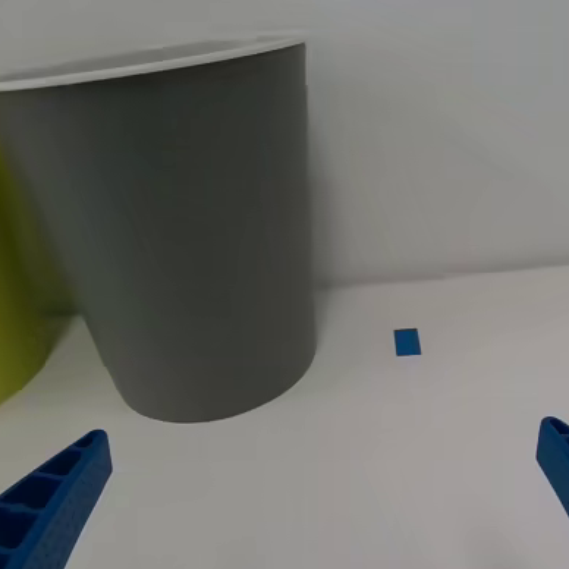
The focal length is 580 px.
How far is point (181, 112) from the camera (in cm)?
28.5
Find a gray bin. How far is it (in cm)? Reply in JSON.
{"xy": [181, 219], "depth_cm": 31.6}
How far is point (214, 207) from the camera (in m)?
0.320
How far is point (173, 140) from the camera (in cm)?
29.1
